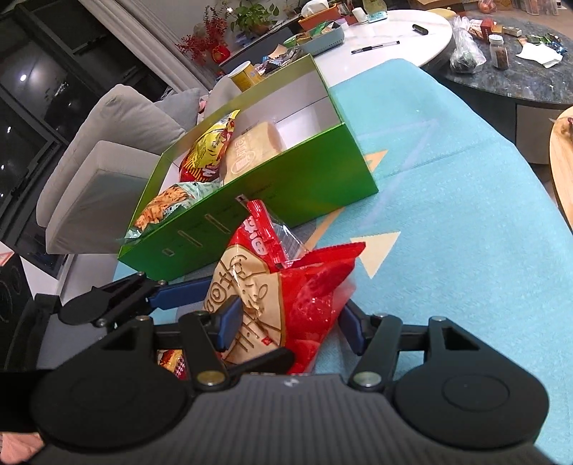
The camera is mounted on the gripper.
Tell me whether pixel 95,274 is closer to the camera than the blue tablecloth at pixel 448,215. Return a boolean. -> False
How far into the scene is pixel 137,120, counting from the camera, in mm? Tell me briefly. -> Pixel 137,120 has a depth from the camera of 464mm.
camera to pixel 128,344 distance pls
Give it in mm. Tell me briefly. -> The depth of pixel 128,344 is 74mm.
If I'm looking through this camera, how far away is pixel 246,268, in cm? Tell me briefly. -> Looking through the camera, pixel 246,268 is about 14.8cm away.
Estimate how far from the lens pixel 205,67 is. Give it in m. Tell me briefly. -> Along the camera's viewing axis, pixel 205,67 is 1.939m out.
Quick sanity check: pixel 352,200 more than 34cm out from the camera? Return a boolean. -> False
